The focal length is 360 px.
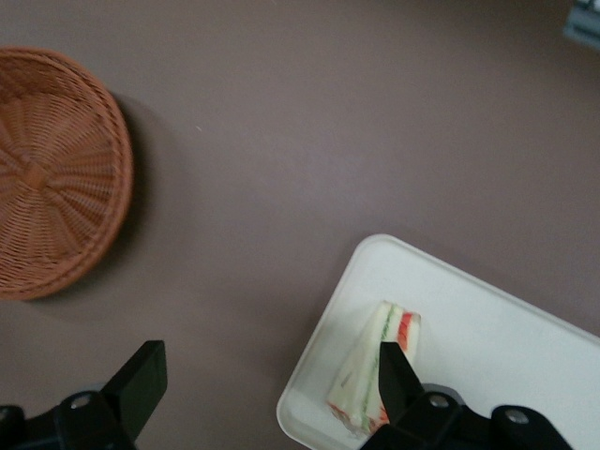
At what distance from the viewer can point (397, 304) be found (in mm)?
420

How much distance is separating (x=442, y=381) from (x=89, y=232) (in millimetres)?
455

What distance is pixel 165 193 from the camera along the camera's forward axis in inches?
17.79

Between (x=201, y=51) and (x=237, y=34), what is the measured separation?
0.050m

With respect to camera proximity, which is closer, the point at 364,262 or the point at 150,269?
the point at 364,262

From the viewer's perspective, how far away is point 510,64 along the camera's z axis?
0.416 m

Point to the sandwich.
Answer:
(376, 361)

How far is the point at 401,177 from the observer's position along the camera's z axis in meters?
0.425

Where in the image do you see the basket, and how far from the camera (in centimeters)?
(57,174), 45.0 centimeters

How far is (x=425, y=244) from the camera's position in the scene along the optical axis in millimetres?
421

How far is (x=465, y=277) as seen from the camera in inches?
16.26

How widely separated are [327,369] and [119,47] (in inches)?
18.85

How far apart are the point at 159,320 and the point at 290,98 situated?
1.037 ft

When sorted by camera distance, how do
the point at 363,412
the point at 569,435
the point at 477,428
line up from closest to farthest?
the point at 477,428
the point at 363,412
the point at 569,435

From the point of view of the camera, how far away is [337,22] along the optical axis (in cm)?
43.7

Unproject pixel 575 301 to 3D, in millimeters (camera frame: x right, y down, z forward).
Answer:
(304, 80, 403)

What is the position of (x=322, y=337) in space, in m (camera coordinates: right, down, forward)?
(0.024, 0.126, 0.428)

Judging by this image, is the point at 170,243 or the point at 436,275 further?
the point at 170,243

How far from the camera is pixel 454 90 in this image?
42.1cm
